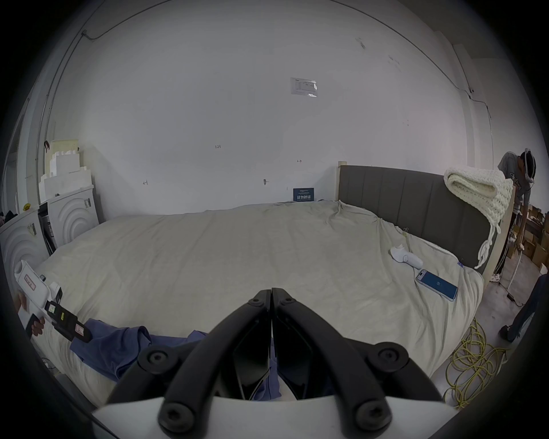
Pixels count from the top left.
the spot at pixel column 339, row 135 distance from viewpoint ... 46.0 in
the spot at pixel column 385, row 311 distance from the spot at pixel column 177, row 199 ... 53.3 in
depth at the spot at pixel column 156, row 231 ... 28.2 in
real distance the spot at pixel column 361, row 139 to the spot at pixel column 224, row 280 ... 59.1 in
